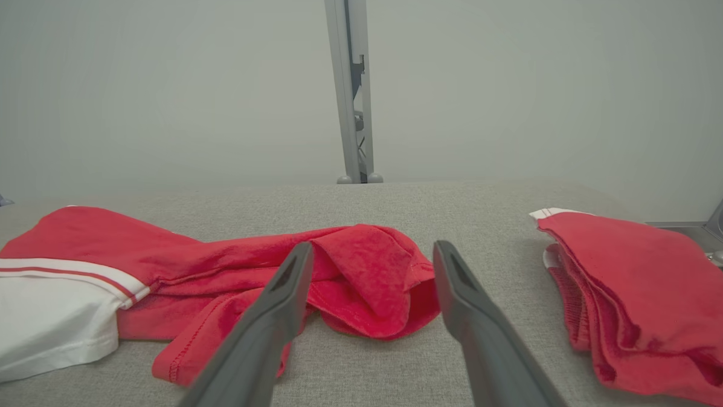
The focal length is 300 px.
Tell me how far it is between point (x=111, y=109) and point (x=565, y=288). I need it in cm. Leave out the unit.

90.8

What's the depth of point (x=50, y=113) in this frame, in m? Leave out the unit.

0.694

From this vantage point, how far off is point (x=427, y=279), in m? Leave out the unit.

0.189

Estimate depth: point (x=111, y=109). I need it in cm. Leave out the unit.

68.8

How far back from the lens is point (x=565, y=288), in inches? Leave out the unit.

9.3

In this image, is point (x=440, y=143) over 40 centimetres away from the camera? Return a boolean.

True

